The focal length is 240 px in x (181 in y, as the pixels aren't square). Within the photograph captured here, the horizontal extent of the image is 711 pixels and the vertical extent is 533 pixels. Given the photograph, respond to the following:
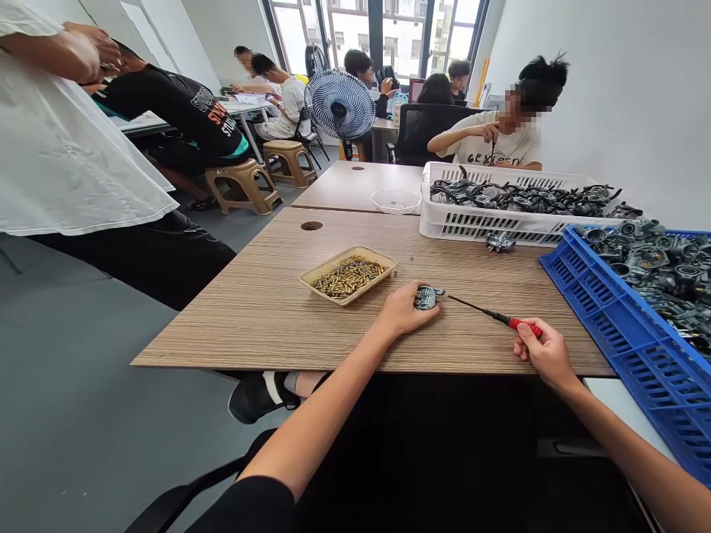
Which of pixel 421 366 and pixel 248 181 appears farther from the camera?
pixel 248 181

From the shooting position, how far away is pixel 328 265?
545 mm

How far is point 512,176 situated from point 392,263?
724 mm

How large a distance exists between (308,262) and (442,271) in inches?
12.89

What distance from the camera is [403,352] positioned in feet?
1.27

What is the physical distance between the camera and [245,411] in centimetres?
50.5

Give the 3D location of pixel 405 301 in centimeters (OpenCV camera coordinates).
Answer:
(8.8, 8.3, 40.8)

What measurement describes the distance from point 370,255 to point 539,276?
1.431ft

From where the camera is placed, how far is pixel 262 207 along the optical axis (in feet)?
7.08

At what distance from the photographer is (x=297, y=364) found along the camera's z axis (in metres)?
0.41

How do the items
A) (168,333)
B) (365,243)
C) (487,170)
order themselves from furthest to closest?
1. (487,170)
2. (365,243)
3. (168,333)

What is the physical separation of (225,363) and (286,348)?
8.6 centimetres

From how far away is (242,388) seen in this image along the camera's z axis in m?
0.52

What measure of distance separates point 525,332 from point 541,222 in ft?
1.32

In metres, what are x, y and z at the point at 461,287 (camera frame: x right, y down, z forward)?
(0.222, 0.060, 0.459)

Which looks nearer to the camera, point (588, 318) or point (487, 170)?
point (588, 318)

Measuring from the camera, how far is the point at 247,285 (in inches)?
22.24

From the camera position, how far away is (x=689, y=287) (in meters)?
0.31

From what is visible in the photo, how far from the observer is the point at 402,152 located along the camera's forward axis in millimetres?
1754

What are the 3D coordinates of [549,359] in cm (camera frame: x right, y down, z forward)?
(28.0, 18.2, 28.7)

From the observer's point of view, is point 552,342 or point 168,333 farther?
point 168,333

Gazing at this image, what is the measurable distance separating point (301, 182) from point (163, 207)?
1965 millimetres

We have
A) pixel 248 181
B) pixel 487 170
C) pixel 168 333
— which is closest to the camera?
pixel 168 333
